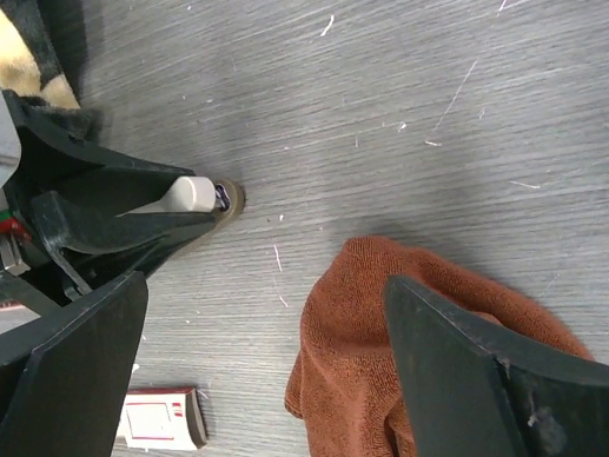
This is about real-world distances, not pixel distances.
The vector from the point at (283, 114) to the point at (12, 310) has a length of 32cm.
Of the point at (283, 114) and the point at (12, 310), the one with the larger depth is the point at (12, 310).
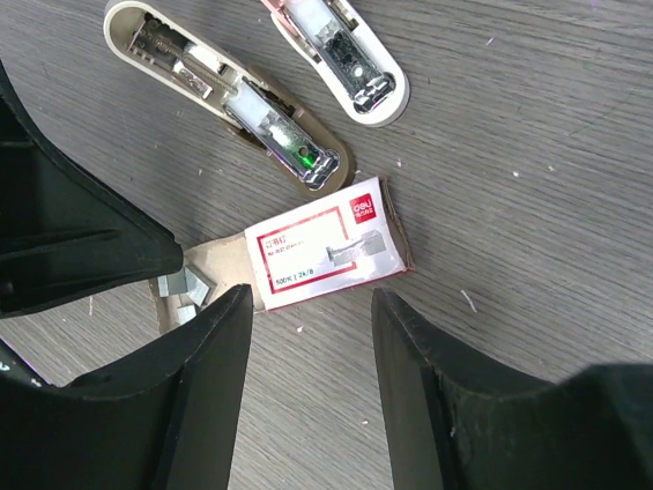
The vector from the point at (568, 168) to the point at (126, 95) has a length of 23cm.
Of the point at (156, 213) and the point at (178, 380), the one with the larger depth is the point at (156, 213).
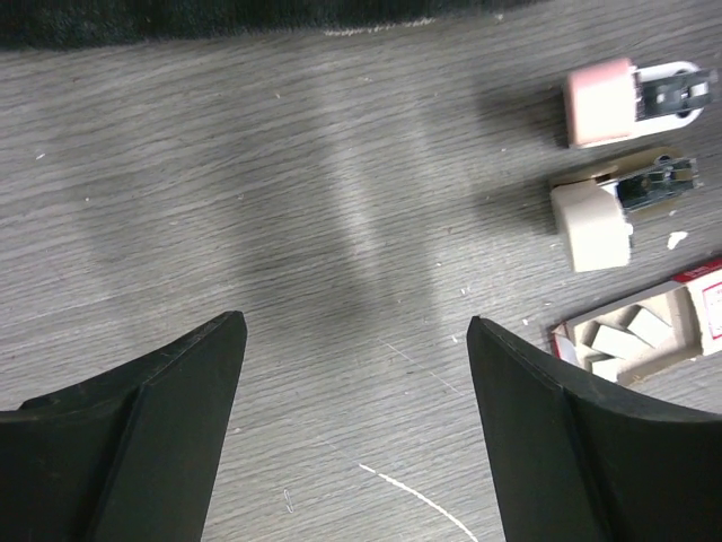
The vector from the point at (440, 444) to the point at (385, 93) has a length of 16cm.
Of the point at (639, 140) and the point at (615, 107), the one with the larger depth is the point at (639, 140).
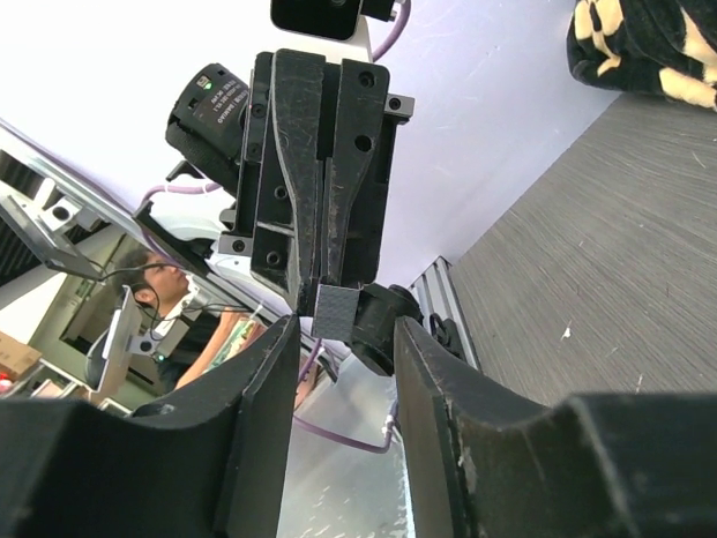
The vector from the point at (691, 86) to the point at (282, 13) has a length of 42cm.
Of the point at (591, 375) and the point at (282, 13), the one with the larger depth is the point at (591, 375).
